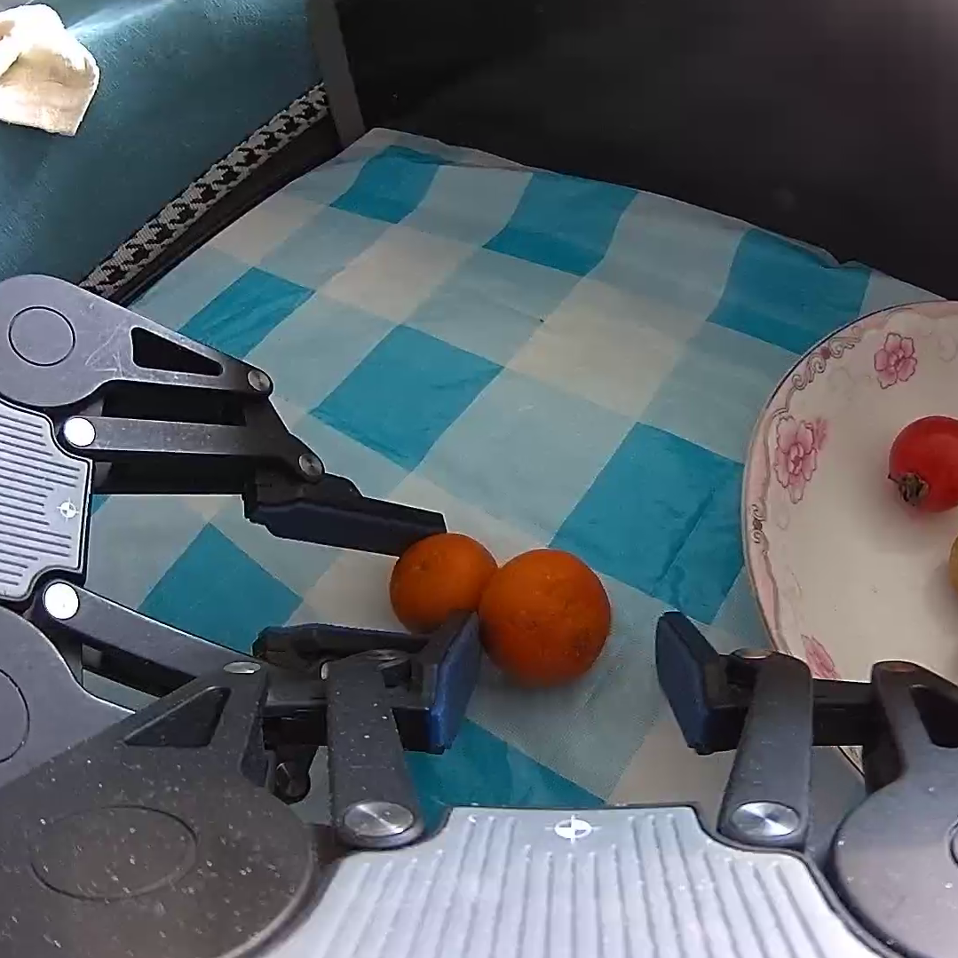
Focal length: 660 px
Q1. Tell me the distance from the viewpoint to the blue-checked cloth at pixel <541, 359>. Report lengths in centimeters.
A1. Around 24 cm.

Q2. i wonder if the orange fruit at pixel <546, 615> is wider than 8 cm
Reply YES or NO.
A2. NO

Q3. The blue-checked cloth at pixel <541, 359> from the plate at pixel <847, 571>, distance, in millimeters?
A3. About 134 mm, straight-line.

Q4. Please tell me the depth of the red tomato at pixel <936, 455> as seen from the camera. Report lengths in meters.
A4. Close to 0.17 m.

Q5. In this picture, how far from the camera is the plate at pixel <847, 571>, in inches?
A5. Roughly 7 in.

